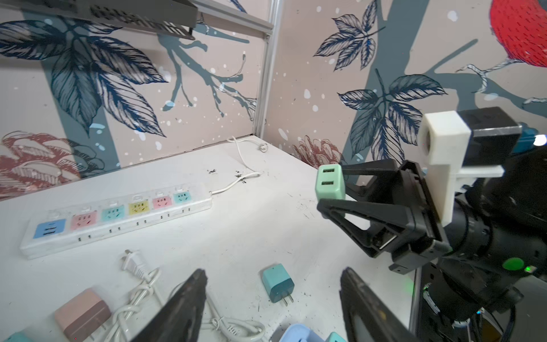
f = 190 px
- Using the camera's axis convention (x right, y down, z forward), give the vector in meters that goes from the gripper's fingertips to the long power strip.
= (-0.358, 0.050, 0.233)
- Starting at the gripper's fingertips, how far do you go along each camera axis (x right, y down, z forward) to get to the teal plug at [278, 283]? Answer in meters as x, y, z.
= (0.011, 0.131, 0.228)
